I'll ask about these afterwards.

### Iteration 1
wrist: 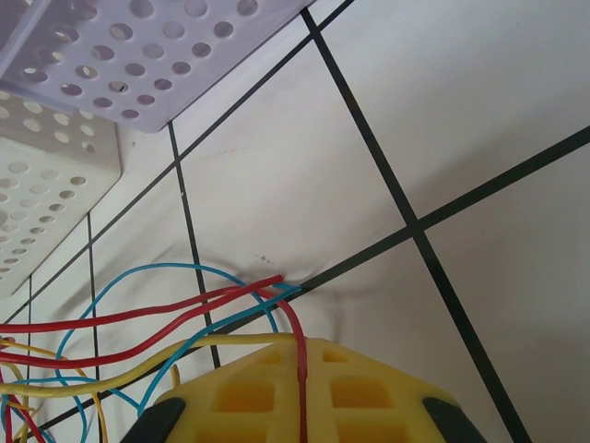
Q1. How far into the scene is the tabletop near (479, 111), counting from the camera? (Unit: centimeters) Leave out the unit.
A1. 11.0


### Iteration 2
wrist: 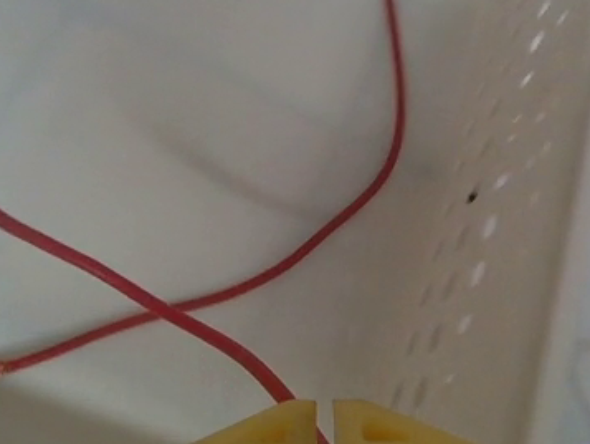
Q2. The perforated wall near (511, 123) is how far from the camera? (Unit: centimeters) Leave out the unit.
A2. 18.4

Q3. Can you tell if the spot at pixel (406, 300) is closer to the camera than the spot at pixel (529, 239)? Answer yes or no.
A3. No.

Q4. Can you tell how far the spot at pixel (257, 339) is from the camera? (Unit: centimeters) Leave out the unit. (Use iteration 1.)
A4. 13.3


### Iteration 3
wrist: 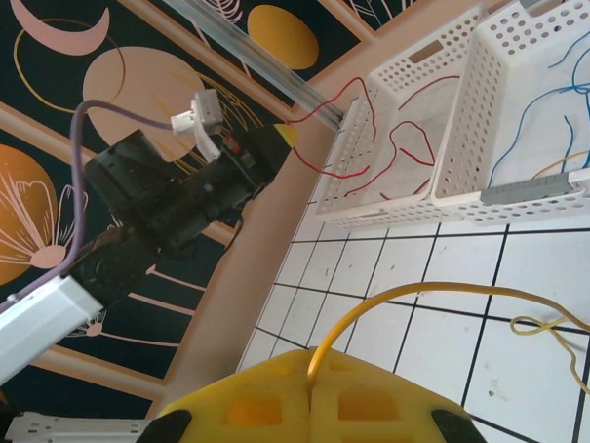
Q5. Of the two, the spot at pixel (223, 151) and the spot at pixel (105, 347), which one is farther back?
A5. spot at pixel (105, 347)

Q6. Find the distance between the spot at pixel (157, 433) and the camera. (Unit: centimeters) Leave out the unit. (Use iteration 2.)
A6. 18.2


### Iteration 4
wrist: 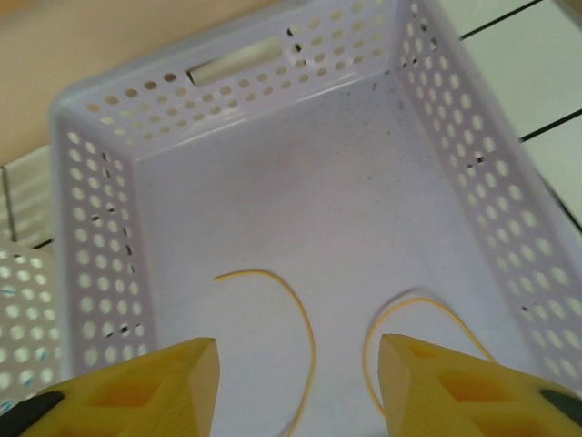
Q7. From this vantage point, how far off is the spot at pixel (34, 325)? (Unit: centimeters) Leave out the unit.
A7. 23.7

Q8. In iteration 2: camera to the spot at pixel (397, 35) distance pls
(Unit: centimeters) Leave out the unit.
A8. 23.4

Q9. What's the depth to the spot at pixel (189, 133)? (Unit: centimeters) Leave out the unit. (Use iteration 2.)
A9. 20.9

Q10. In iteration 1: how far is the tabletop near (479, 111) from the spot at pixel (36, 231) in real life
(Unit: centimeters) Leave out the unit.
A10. 27.5

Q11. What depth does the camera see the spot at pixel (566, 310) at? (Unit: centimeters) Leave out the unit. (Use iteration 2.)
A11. 12.7

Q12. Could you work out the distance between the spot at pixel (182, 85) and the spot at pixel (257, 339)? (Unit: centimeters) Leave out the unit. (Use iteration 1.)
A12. 13.3

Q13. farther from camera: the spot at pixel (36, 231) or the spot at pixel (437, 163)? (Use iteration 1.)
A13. spot at pixel (36, 231)

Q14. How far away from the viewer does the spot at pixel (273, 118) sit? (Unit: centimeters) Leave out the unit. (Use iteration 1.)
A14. 16.4

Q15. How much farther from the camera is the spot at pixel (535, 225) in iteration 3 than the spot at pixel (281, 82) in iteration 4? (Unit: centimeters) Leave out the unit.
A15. 13.3

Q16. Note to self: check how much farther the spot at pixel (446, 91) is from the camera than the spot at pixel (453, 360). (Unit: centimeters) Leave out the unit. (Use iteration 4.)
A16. 15.4

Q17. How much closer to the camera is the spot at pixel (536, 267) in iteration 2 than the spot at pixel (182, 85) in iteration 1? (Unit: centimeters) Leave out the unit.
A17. 4.7

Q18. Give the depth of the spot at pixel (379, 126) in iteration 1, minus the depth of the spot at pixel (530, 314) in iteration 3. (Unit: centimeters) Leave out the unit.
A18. -23.6

